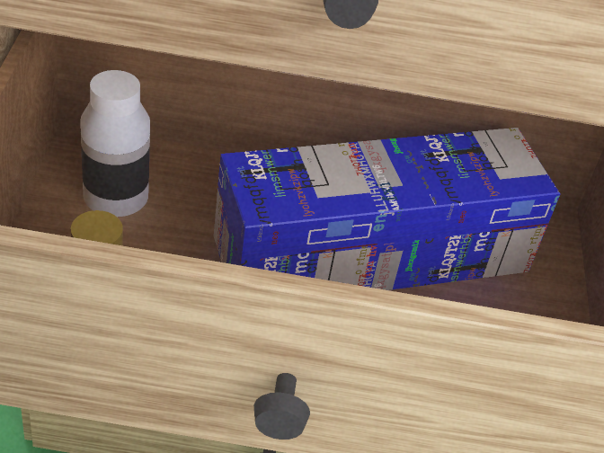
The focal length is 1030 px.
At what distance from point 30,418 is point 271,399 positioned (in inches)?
16.07

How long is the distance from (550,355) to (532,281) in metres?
0.20

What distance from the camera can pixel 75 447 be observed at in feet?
2.82

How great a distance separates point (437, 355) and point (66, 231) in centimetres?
27.8

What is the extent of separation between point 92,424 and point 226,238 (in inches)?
11.06

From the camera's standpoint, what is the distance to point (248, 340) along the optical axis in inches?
19.68

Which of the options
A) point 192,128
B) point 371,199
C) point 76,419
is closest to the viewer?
point 371,199

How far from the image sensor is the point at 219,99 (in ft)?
2.30

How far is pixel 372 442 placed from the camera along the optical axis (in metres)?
0.55

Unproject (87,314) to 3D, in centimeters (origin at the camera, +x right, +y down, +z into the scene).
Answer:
(-10.4, 4.3, 50.0)

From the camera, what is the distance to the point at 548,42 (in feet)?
1.77

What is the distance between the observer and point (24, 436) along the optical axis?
878 millimetres

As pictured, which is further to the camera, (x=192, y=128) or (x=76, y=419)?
(x=76, y=419)

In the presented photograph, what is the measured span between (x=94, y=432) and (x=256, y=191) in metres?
0.34

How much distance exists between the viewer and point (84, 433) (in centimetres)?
84.4

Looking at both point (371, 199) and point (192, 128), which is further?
point (192, 128)

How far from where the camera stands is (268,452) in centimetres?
80.9

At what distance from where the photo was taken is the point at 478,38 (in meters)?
0.54

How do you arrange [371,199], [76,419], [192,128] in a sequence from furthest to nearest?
1. [76,419]
2. [192,128]
3. [371,199]

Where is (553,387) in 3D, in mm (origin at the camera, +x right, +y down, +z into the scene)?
(121, 78, 499)

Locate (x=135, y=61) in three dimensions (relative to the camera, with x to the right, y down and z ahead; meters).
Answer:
(-0.111, -0.110, 0.688)

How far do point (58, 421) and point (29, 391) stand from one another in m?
0.30
